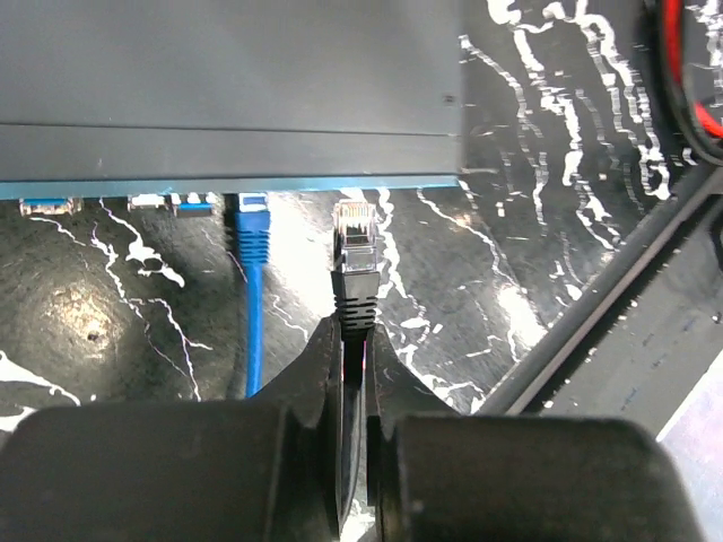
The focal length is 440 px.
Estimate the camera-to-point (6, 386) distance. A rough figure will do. 17 cm
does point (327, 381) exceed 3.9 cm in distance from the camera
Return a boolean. true
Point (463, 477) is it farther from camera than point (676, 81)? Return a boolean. false
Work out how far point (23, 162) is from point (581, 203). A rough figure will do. 28 cm
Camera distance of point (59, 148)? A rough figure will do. 13 cm
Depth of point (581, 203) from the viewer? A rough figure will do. 28 cm
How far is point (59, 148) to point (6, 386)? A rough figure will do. 10 cm
